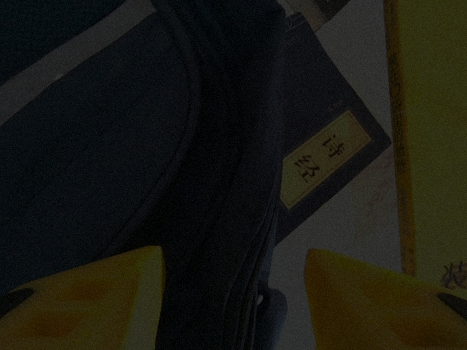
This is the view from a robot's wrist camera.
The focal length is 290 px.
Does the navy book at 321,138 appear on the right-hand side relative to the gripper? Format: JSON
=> {"answer": true}
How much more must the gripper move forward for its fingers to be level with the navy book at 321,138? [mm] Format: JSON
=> {"answer_mm": 132}
